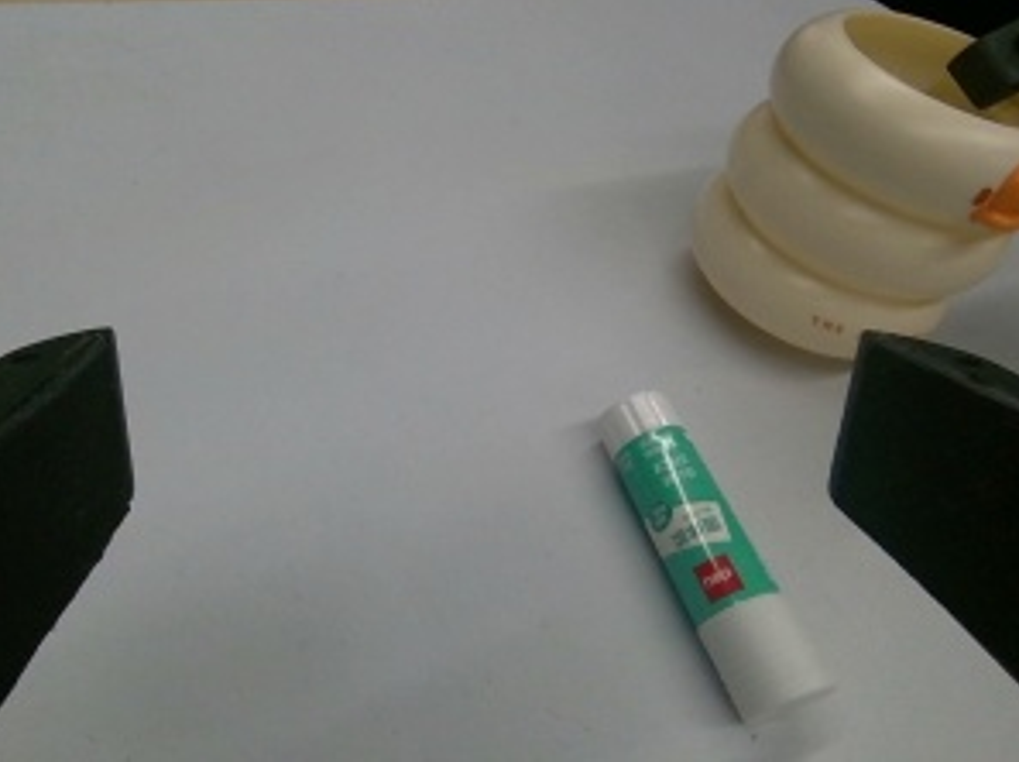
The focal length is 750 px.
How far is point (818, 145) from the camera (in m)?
0.245
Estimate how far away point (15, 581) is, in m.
0.068
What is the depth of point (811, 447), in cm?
27.3
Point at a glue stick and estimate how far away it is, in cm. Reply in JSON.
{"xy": [708, 557], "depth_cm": 20.9}
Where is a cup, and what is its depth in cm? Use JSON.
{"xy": [883, 197], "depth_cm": 23.7}
